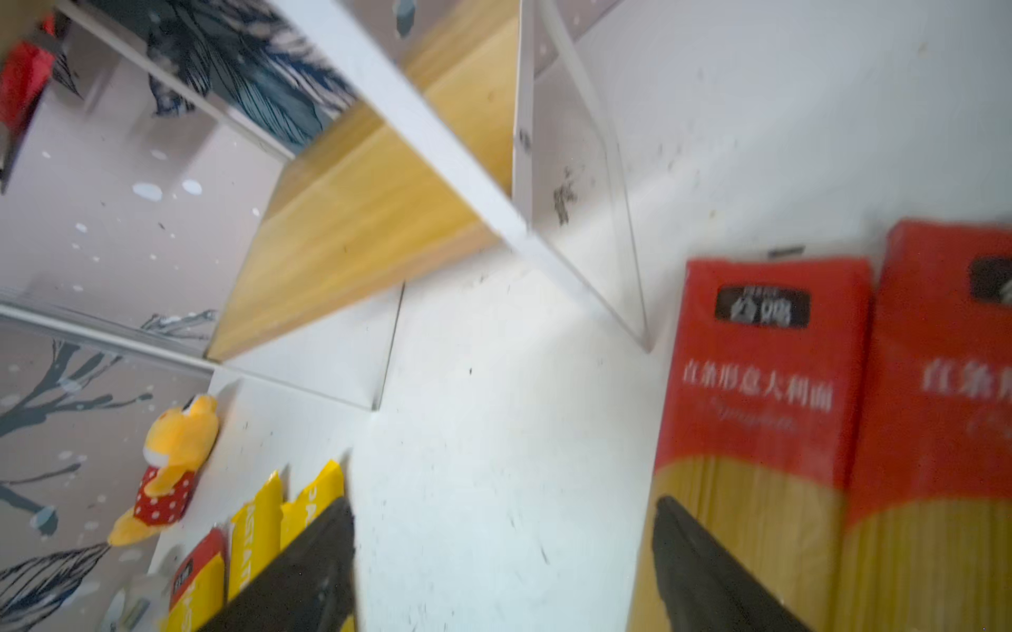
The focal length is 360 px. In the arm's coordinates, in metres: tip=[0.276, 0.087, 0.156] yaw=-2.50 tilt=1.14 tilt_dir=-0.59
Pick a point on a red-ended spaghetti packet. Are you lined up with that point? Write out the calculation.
Red-ended spaghetti packet: at (767, 365)
Going straight down, the gripper lands at: (651, 530)
Error right in the image ≈ 0.075 m
Error up in the image ≈ 0.061 m
Image right, in the arm's axes = (cos(yaw), sin(yaw)) = (cos(-2.50), sin(-2.50)) = (-0.801, -0.598)
Image up, in the arm's axes = (-sin(yaw), cos(yaw)) = (0.598, -0.801)
Move = error right × image right + error up × image up = 0.075 × (-0.801, -0.598) + 0.061 × (0.598, -0.801) = (-0.024, -0.094) m
New position = tip + move = (0.276, 0.087) + (-0.024, -0.094) = (0.252, -0.007) m
Distance to move = √((-0.024)² + (-0.094)²) = 0.097 m
Lined up (within 0.02 m)? 0.097 ≥ 0.02, so no
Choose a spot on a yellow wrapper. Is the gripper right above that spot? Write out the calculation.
Yellow wrapper: at (324, 490)
Going straight down, the gripper lands at: (651, 530)
Error right in the image ≈ -0.307 m
Error up in the image ≈ 0.040 m
Image right, in the arm's axes = (cos(yaw), sin(yaw)) = (cos(-2.50), sin(-2.50)) = (-0.801, -0.598)
Image up, in the arm's axes = (-sin(yaw), cos(yaw)) = (0.598, -0.801)
Move = error right × image right + error up × image up = -0.307 × (-0.801, -0.598) + 0.040 × (0.598, -0.801) = (0.270, 0.152) m
New position = tip + move = (0.276, 0.087) + (0.270, 0.152) = (0.546, 0.239) m
Distance to move = √(0.270² + 0.152²) = 0.310 m
Lined up (within 0.02 m)? 0.310 ≥ 0.02, so no
